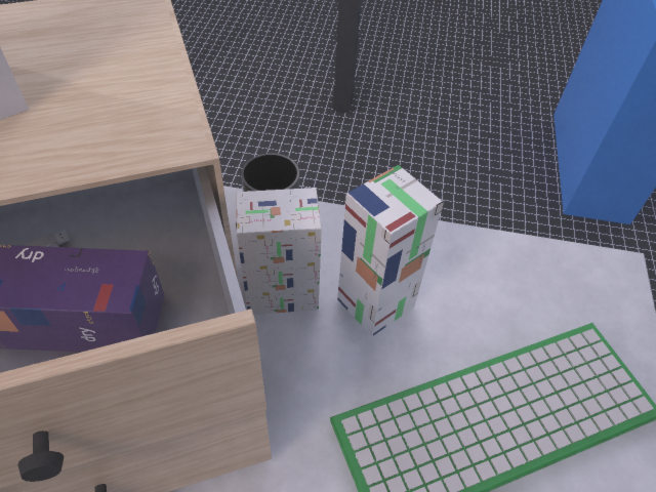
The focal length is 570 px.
[INFO] the surface at <270, 85> camera range: 2.315 m
[INFO] measured distance the keyboard at pixel <495, 418> to the box at pixel <385, 247>: 0.237 m
[INFO] measured depth of the keyboard at pixel <495, 418>: 0.636 m
[INFO] how much farther the surface at <426, 287> is than the box at pixel <385, 247>: 0.187 m
[INFO] 3D dist the surface at <381, 130> to the surface at <493, 291>: 1.485 m
[INFO] the surface at <229, 206> distance to camera: 0.844 m
[INFO] sensor-to-surface at <416, 76> distance: 2.389 m
[INFO] the surface at <393, 312> z-depth: 0.704 m
